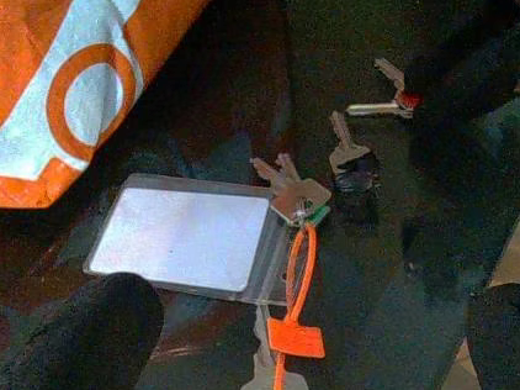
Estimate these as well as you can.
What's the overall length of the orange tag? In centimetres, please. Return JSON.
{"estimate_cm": 2.3}
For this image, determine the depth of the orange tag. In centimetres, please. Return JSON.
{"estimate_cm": 20.4}
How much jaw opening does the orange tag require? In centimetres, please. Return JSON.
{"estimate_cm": 1.3}
